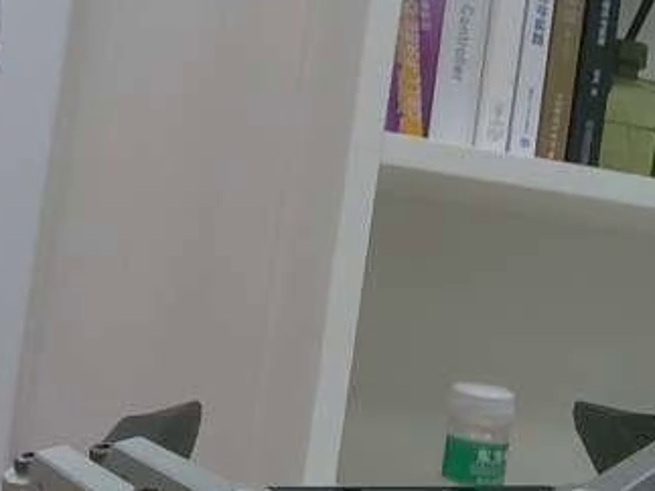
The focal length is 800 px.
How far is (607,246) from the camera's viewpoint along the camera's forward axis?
2.391 ft

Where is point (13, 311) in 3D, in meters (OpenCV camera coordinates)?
(-0.249, 0.052, 0.640)

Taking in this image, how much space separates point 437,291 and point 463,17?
26.7cm

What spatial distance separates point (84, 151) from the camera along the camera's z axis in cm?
65.8

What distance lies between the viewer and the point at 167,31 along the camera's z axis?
2.186 ft

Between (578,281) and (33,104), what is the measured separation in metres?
0.49

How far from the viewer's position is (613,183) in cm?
46.8

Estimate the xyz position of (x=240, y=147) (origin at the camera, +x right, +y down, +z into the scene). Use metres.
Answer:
(-0.074, -0.083, 0.678)

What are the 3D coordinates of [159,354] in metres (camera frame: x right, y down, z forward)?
(-0.140, 0.091, 0.673)

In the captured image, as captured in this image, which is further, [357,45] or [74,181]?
[74,181]

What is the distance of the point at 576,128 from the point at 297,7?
11.05 inches

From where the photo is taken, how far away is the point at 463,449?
479 millimetres

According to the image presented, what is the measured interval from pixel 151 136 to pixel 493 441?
37.3cm

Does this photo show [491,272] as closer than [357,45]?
No

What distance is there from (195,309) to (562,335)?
1.080 feet

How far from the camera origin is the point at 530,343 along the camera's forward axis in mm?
719

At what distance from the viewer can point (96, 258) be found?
0.66m

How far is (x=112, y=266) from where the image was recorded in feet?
2.18

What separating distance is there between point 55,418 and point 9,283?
11.8cm

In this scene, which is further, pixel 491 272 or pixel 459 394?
pixel 491 272

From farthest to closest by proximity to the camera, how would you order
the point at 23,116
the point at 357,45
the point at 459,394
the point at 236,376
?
the point at 236,376
the point at 23,116
the point at 459,394
the point at 357,45

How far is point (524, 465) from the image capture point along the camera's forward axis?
2.369ft

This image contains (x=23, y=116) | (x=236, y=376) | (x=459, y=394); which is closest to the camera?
(x=459, y=394)
